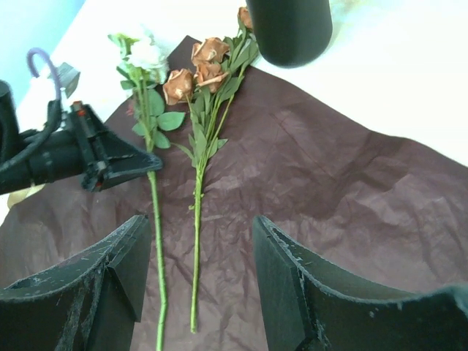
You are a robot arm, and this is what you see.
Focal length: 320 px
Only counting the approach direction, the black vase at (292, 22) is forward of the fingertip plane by 0.299 m.
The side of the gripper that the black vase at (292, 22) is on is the right.
